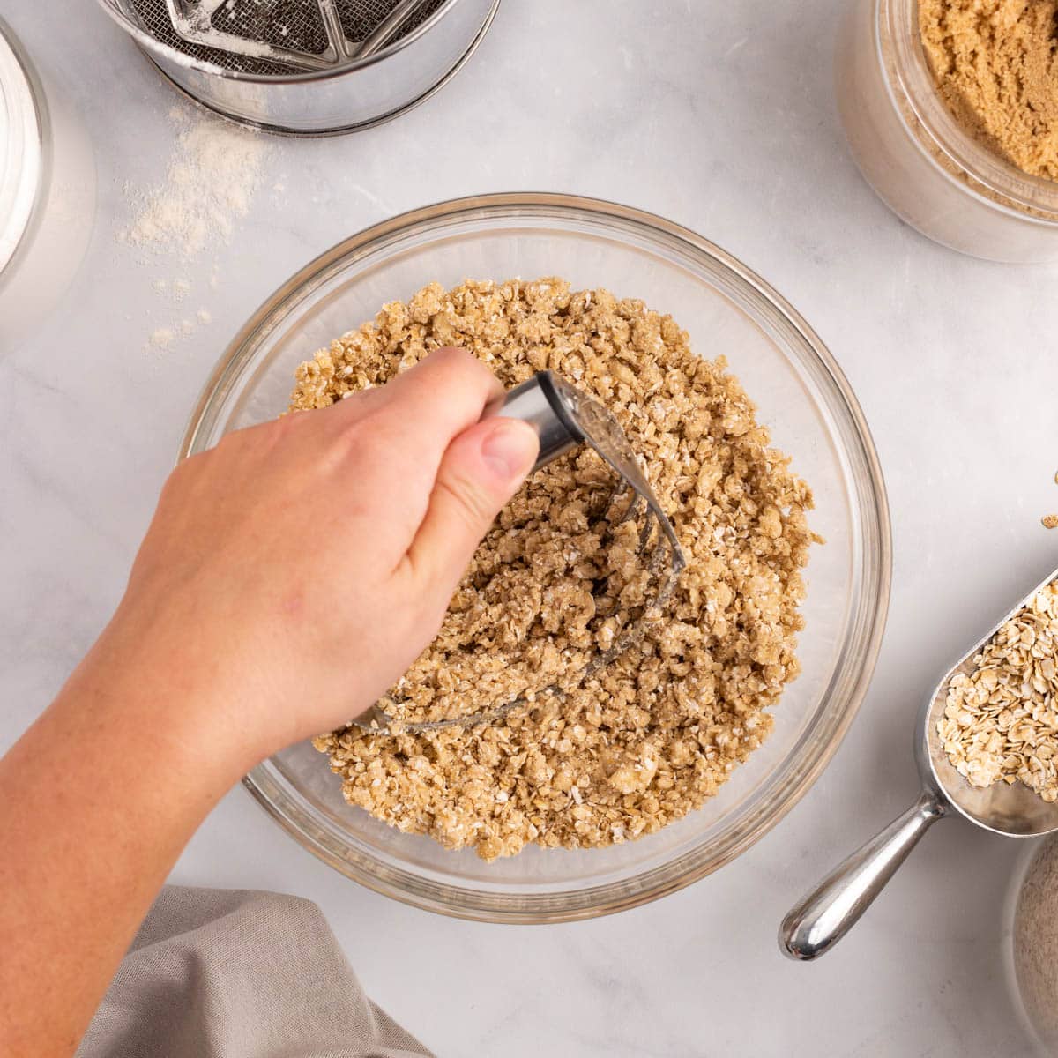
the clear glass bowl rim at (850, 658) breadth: 23.7 cm
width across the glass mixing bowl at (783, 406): 23.9 cm
